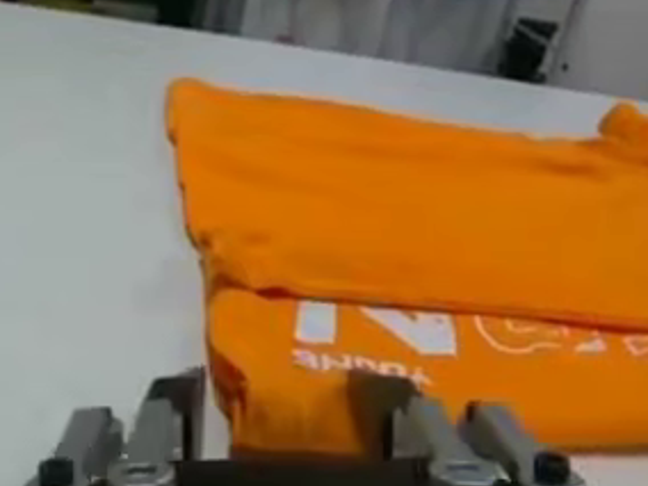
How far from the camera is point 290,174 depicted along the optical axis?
15.18 inches

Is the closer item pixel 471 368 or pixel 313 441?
pixel 313 441

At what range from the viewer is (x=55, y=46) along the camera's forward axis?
1.607 ft

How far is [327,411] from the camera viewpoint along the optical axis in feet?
0.738

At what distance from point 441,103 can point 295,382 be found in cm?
38.3

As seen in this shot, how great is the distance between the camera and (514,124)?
22.41 inches

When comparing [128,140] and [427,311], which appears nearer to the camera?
[427,311]

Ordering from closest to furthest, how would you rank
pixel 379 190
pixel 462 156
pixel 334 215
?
1. pixel 334 215
2. pixel 379 190
3. pixel 462 156

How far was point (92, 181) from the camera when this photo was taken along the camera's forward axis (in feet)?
1.095

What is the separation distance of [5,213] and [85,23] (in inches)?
11.87

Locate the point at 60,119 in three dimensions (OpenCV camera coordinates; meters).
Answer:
(-0.141, -0.066, 0.387)

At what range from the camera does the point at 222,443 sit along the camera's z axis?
0.220 metres

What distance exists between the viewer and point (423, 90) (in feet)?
1.953

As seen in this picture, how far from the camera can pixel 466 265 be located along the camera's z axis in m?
0.342

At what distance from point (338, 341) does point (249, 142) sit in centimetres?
17.3

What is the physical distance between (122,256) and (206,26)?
4.928 ft

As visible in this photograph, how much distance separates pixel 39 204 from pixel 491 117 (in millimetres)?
370

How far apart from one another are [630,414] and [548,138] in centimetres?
32.3

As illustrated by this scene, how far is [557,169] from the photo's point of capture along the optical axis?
1.585ft

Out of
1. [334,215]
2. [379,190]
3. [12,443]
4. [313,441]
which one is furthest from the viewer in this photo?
[379,190]

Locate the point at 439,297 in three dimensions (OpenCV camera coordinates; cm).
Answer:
(4.5, 2.1, 30.7)

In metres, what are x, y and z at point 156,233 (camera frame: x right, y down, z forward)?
(-0.070, -0.004, 0.307)

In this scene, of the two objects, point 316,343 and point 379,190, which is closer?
point 316,343
